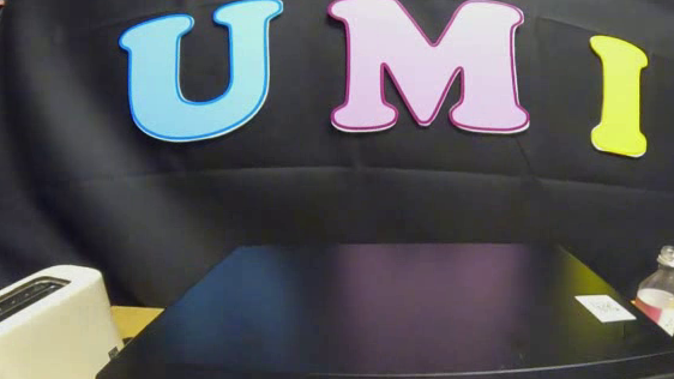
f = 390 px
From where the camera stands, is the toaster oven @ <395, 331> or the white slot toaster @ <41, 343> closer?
the toaster oven

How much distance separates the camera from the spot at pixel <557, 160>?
approx. 66.6 cm

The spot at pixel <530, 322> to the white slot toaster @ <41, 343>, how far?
approx. 44.8 cm

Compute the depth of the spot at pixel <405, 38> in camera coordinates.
approx. 66.4 cm

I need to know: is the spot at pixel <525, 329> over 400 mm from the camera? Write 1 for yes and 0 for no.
0

